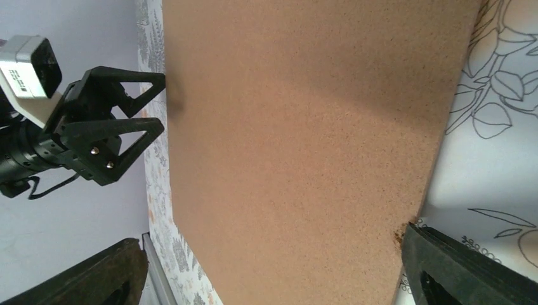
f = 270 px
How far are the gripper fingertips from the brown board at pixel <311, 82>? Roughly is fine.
Roughly 0.08 m
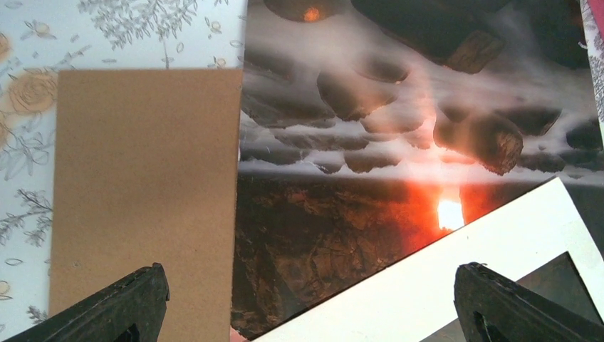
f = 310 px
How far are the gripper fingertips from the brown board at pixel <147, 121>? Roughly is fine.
Roughly 0.16 m
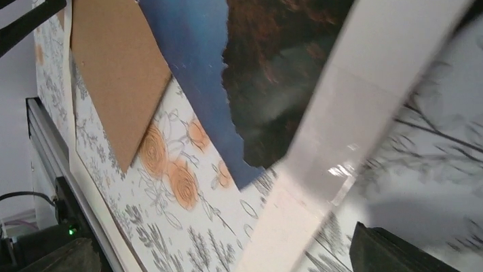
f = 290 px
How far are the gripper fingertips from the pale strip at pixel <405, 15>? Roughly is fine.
Roughly 0.09 m
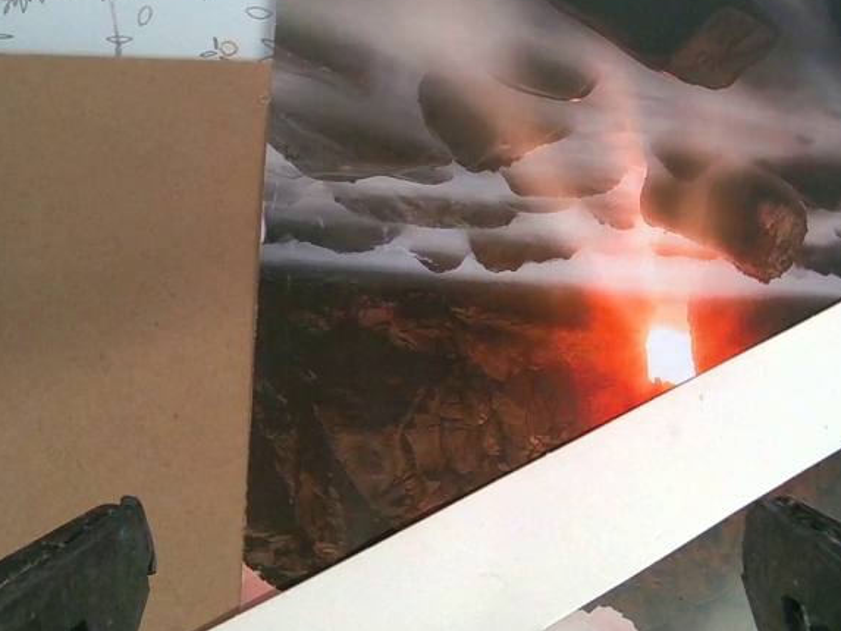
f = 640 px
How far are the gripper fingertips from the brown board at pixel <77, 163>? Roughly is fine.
Roughly 0.17 m
